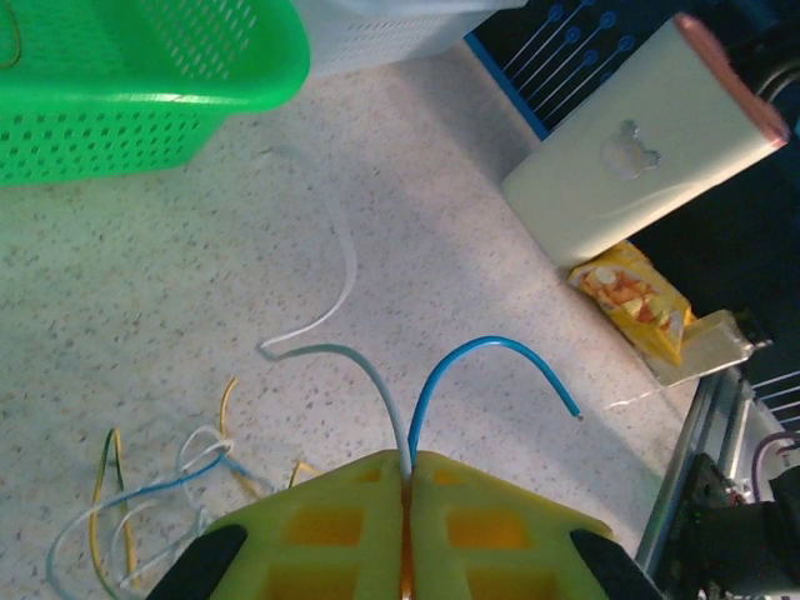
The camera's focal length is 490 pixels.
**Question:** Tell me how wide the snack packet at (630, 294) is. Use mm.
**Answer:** About 72 millimetres, judging by the image.

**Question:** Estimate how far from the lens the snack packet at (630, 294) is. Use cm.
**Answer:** About 47 centimetres.

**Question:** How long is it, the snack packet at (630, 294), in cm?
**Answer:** Around 11 centimetres, longest side.

